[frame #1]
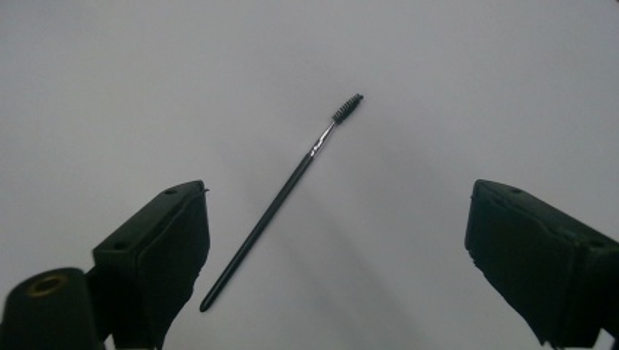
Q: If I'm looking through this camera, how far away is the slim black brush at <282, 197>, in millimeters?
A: 206 mm.
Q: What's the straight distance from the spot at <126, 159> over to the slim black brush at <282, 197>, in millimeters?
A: 106 mm.
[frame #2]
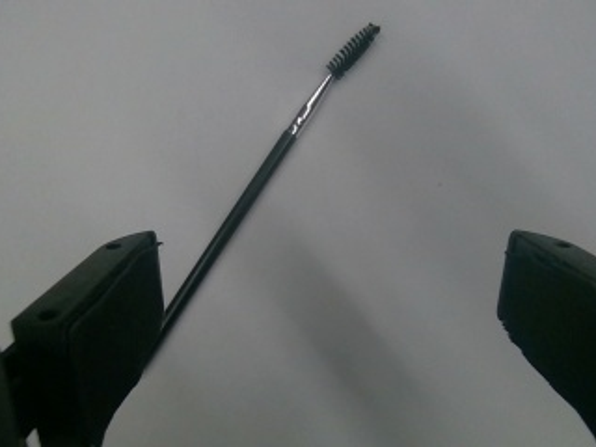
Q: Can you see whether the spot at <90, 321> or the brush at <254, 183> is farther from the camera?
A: The brush at <254, 183>.
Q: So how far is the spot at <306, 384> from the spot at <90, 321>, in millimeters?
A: 118 mm.
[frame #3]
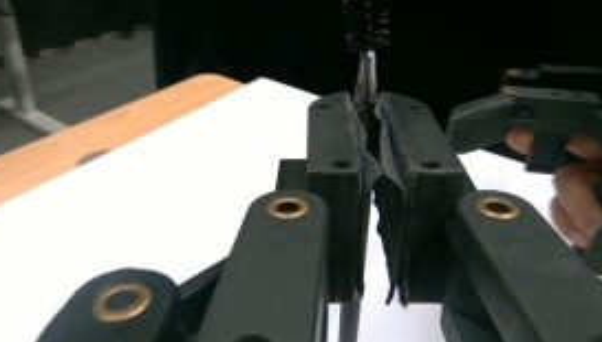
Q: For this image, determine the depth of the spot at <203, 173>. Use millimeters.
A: 463 mm.
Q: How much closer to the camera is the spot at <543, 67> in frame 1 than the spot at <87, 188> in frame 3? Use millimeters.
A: 186 mm.
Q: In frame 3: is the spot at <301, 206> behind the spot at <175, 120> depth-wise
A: No.
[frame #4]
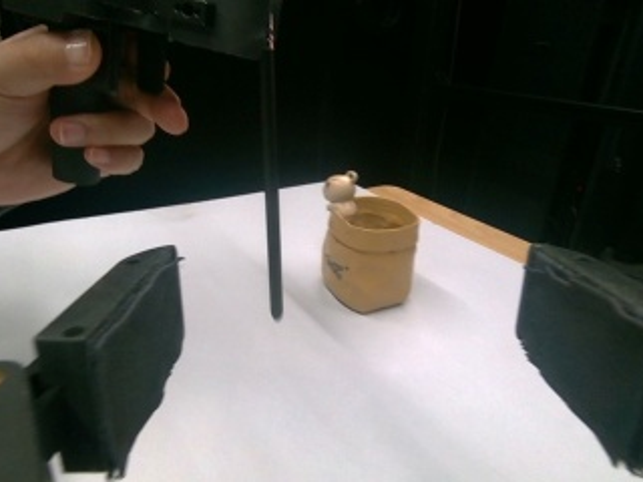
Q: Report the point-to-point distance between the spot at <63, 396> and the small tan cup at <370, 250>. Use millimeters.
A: 284 mm.
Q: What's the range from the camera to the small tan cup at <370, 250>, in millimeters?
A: 338 mm.
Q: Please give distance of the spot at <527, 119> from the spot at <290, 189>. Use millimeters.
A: 1104 mm.
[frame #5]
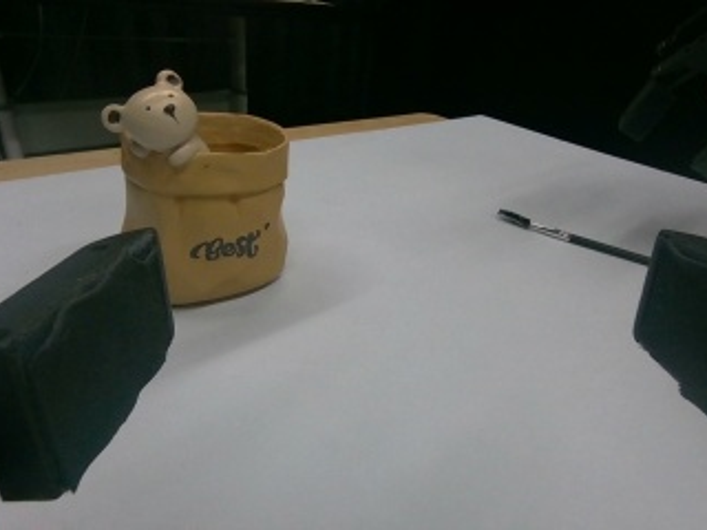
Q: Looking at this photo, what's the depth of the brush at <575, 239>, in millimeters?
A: 351 mm.
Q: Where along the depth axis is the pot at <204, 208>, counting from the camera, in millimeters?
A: 212 mm.
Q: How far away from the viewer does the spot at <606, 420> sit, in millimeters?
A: 197 mm.
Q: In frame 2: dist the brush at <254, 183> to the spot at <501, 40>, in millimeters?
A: 123 mm.
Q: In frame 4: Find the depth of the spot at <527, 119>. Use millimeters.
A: 1424 mm.
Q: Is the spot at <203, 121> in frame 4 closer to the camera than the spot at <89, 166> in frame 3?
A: No.
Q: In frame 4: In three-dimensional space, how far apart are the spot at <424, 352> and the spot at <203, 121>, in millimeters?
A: 874 mm.
